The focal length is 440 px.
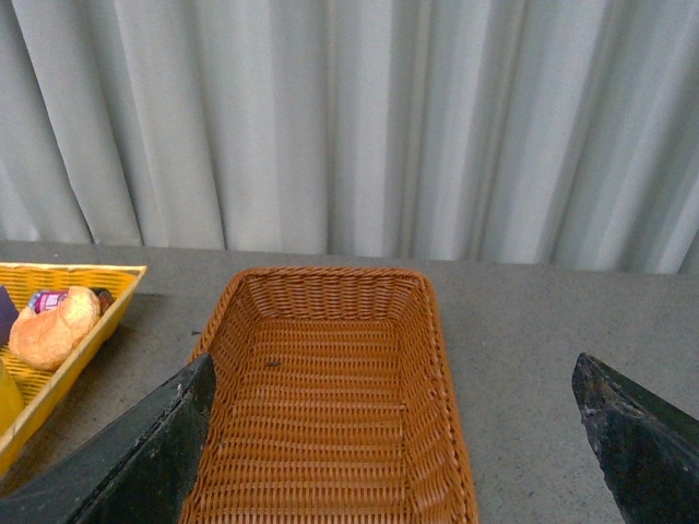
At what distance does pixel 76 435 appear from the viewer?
0.42 metres

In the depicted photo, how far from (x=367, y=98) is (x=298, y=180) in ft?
0.52

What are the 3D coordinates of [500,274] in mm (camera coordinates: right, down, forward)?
(238, 12, 686)

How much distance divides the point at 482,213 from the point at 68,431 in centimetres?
62.4

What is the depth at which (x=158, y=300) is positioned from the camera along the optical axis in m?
0.61

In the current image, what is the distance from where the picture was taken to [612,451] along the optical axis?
0.09 meters

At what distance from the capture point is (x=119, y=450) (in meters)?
0.07

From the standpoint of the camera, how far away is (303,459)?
37.9 cm

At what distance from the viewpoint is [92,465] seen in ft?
0.21

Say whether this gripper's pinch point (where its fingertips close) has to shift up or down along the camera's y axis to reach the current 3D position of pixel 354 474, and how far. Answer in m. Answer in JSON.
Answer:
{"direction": "down", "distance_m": 0.154}

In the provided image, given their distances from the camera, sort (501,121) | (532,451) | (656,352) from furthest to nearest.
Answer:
(501,121), (656,352), (532,451)

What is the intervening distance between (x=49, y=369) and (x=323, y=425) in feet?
1.02

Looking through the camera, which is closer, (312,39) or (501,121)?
(312,39)

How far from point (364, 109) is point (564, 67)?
0.26 metres

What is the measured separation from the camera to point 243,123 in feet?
2.06

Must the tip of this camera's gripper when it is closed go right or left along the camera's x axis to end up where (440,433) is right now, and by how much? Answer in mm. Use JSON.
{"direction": "right", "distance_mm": 66}

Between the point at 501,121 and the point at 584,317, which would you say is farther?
the point at 501,121

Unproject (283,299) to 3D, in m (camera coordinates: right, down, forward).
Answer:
(-0.084, 0.041, 0.552)

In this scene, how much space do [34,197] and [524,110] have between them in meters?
0.77

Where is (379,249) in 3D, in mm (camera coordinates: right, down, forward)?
(49, -30, 730)

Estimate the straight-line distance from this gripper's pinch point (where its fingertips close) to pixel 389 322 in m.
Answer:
0.45

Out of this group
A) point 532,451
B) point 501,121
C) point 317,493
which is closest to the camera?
point 317,493

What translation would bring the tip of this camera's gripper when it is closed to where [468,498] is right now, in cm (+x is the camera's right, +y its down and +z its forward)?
(7.1, 13.3, 18.9)

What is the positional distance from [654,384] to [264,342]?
0.44 metres

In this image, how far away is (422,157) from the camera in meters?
0.67

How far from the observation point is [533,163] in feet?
2.07

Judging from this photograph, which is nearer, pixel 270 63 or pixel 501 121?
pixel 270 63
